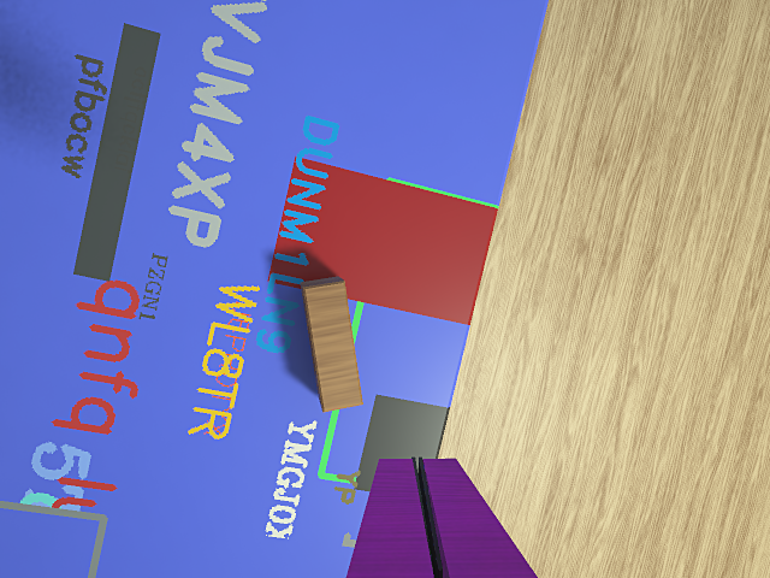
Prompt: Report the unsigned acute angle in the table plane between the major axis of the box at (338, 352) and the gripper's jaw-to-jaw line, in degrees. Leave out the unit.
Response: 82

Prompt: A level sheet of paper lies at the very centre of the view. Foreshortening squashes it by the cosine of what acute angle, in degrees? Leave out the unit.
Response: 12

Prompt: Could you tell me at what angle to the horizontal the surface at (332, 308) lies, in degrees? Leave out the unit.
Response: 0

